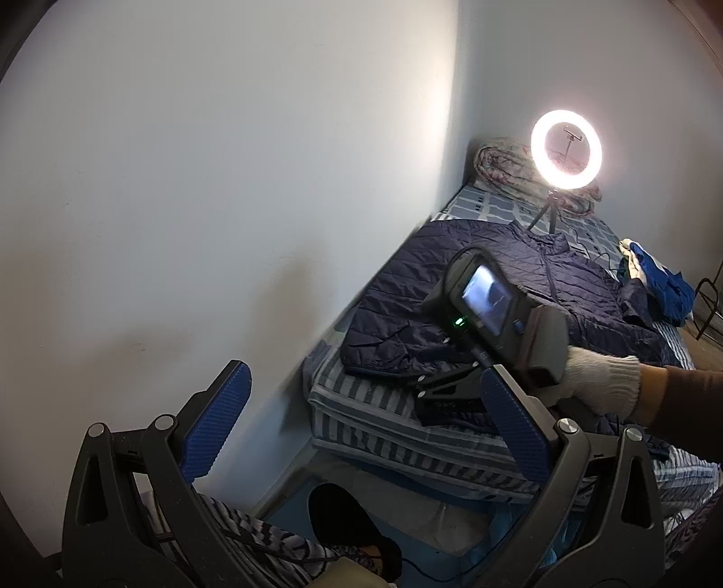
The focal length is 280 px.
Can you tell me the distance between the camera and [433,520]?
41.4 cm

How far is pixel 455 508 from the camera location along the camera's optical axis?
0.433 metres

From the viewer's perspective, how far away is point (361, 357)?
0.376 meters

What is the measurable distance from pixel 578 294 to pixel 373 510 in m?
0.688

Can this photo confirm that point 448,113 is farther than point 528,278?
Yes

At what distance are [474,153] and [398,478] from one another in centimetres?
151.3

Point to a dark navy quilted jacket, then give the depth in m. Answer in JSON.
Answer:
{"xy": [519, 260], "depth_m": 0.656}

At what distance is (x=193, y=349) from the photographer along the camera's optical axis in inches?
8.25

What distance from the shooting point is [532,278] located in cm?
58.9

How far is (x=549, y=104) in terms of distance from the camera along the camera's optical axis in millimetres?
1154

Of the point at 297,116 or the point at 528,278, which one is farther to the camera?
the point at 528,278

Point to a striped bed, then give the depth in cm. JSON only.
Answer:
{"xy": [384, 421], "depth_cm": 31.8}

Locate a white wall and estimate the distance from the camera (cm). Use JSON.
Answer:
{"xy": [226, 181], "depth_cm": 19.1}

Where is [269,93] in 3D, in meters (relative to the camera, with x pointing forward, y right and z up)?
(0.187, -0.082, 0.166)

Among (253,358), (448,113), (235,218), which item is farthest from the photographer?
(448,113)

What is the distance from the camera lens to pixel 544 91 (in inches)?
44.01

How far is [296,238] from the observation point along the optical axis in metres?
0.307

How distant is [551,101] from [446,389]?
1.900 metres

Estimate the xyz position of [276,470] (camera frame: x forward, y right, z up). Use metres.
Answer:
(0.420, -0.164, -0.345)

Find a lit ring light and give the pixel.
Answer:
(566, 147)

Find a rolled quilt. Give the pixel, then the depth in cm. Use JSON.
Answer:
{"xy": [502, 168], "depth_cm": 121.9}

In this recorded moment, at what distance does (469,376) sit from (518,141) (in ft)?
4.984
